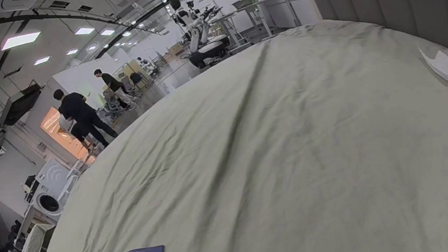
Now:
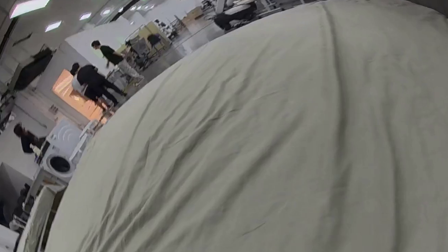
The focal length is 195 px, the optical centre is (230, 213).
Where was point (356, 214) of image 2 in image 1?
[209, 243]
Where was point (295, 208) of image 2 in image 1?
[178, 241]
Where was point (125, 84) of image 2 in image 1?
[110, 123]
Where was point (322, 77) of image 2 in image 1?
[224, 134]
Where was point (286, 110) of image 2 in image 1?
[191, 169]
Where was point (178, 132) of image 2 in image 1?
[131, 186]
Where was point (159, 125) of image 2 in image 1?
[122, 178]
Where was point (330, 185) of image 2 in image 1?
[199, 224]
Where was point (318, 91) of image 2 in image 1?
[215, 149]
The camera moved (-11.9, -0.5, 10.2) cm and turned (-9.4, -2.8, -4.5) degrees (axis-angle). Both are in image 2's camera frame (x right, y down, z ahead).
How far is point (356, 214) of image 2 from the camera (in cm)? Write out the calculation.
Match in image 1: (209, 243)
Lens distortion: too large to triangulate
Estimated depth ≈ 14.1 cm
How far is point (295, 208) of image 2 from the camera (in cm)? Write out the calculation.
Match in image 1: (178, 241)
Lens distortion: small
Corrected for the turn = (178, 241) rotated by (9.4, 2.8, 4.5) degrees = (188, 205)
Shift in x = 188 - 295 = -107 px
Pixels from centre = 188 - 230 = -42 px
Depth = (focal length * move right - pixels from centre * move ahead) / shift = (195 * (-11.9) - (-42) * 10.2) / (-107) = (-2320.5 - (-428.4)) / (-107) = -1892.1 / (-107) = 17.7 cm
